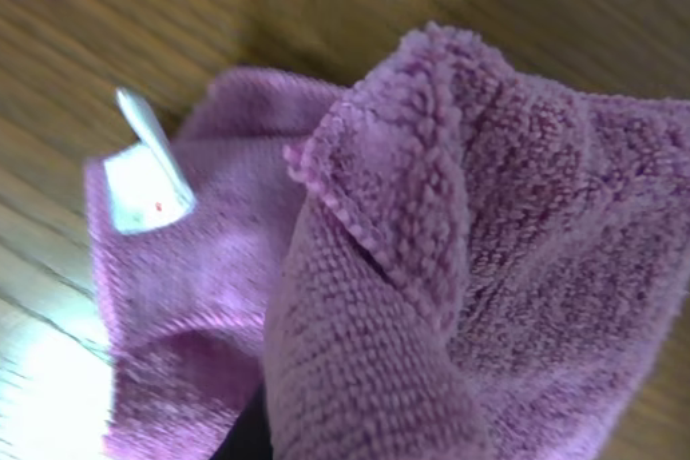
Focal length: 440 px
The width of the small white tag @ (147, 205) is 1.9cm.
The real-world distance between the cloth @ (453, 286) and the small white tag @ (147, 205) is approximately 8.3cm.
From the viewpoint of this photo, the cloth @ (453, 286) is 7.7cm away.
